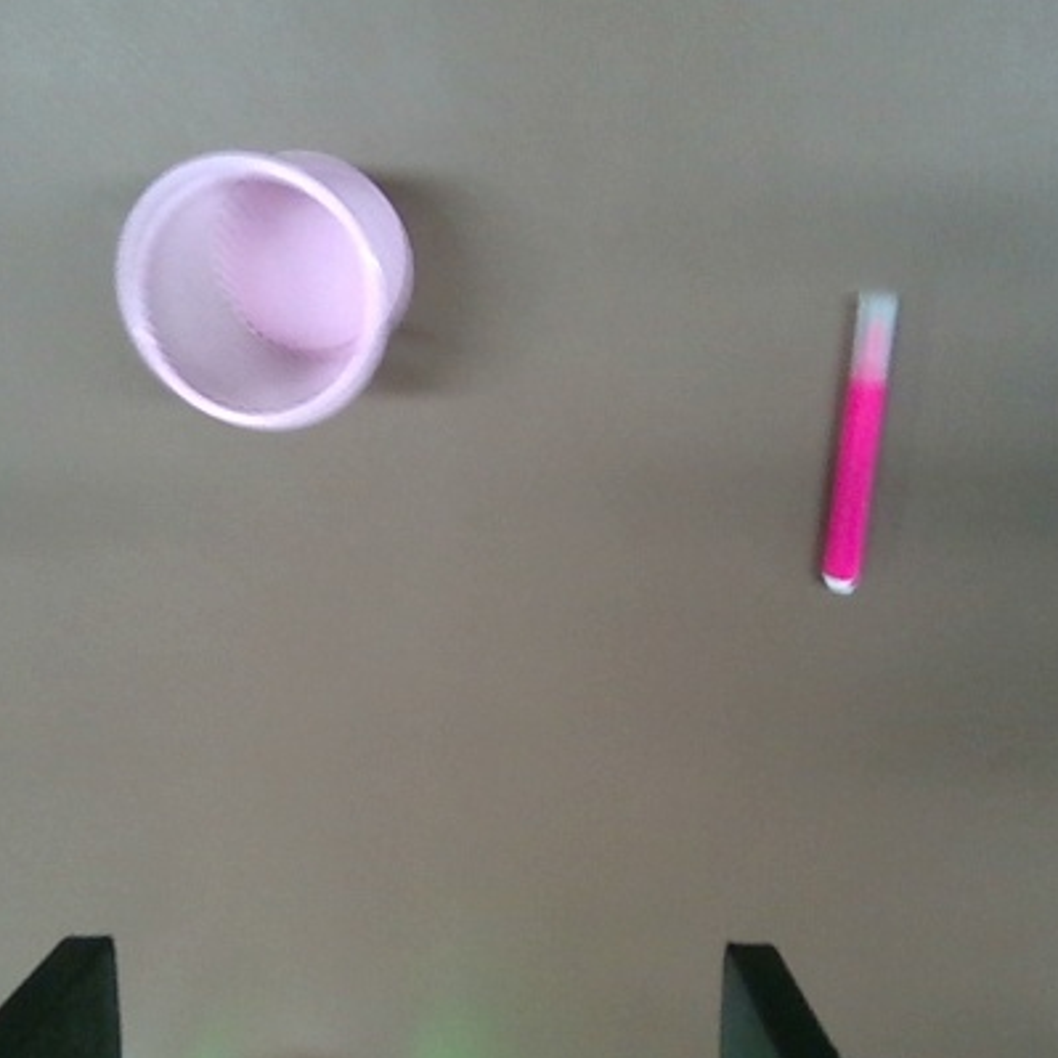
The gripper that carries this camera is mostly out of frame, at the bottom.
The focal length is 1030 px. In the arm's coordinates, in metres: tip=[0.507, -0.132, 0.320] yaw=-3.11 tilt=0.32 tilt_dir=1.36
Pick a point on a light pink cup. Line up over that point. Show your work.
Light pink cup: pixel (261, 263)
Going straight down, the gripper lands at: (514, 473)
Error right in the picture ≈ -0.104 m
Error up in the picture ≈ 0.094 m
Picture right, in the arm's axes = (cos(yaw), sin(yaw)) = (cos(-3.11), sin(-3.11)) = (-1.000, -0.032)
Picture up, in the arm's axes = (-sin(yaw), cos(yaw)) = (0.032, -1.000)
Move = error right × picture right + error up × picture up = -0.104 × (-1.000, -0.032) + 0.094 × (0.032, -1.000) = (0.107, -0.091) m
Goal = tip + move = (0.507, -0.132) + (0.107, -0.091) = (0.614, -0.223) m
Length of the move = √(0.107² + (-0.091)²) = 0.140 m
Lined up before the move (within 0.02 m)? 0.140 ≥ 0.02, so no
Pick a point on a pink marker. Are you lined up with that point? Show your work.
Pink marker: pixel (876, 316)
Going straight down, the gripper lands at: (514, 473)
Error right in the picture ≈ 0.152 m
Error up in the picture ≈ 0.068 m
Picture right, in the arm's axes = (cos(yaw), sin(yaw)) = (cos(-3.11), sin(-3.11)) = (-1.000, -0.032)
Picture up, in the arm's axes = (-sin(yaw), cos(yaw)) = (0.032, -1.000)
Move = error right × picture right + error up × picture up = 0.152 × (-1.000, -0.032) + 0.068 × (0.032, -1.000) = (-0.150, -0.073) m
Goal = tip + move = (0.507, -0.132) + (-0.150, -0.073) = (0.357, -0.205) m
Length of the move = √((-0.150)² + (-0.073)²) = 0.167 m
Lined up (within 0.02 m)? 0.167 ≥ 0.02, so no
